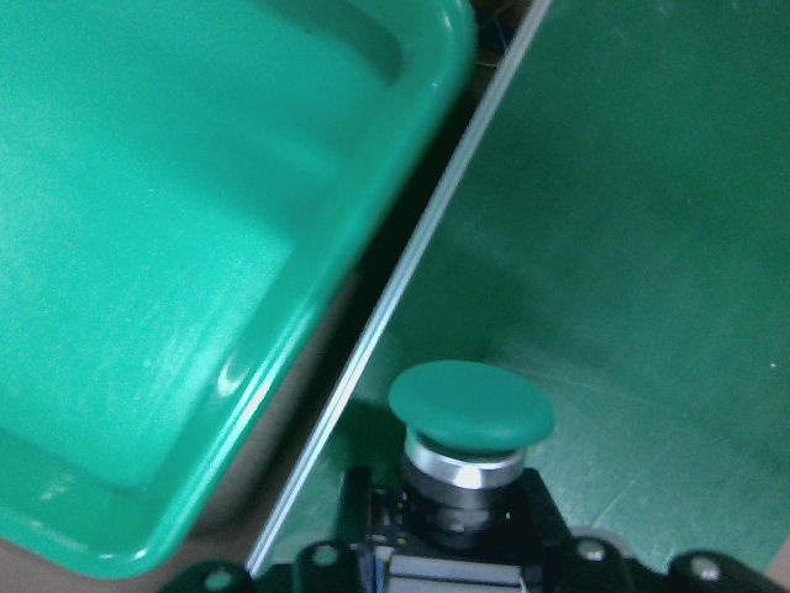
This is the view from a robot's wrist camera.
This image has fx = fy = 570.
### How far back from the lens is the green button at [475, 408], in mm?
It's 135 millimetres away.

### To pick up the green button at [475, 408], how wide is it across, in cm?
Roughly 3.9 centimetres.

